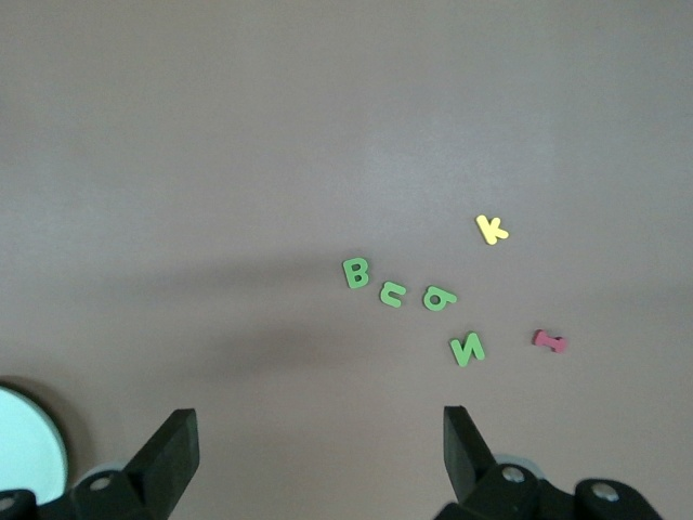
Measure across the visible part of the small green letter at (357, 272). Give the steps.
True span ≈ 3.1 cm
Edge pixels: (353, 258), (361, 286)
Span in pixels = √((361 − 353)² + (286 − 258)²) = 29 px
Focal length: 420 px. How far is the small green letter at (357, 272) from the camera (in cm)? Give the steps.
Depth = focal length × true span ÷ span in pixels = 420 × 3.1 ÷ 29 = 44.9 cm
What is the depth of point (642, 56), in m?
0.421
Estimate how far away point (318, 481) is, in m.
0.478
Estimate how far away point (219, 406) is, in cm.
47.3
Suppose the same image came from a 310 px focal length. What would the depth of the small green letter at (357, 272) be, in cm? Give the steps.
Depth = focal length × true span ÷ span in pixels = 310 × 3.1 ÷ 29 = 33.1 cm
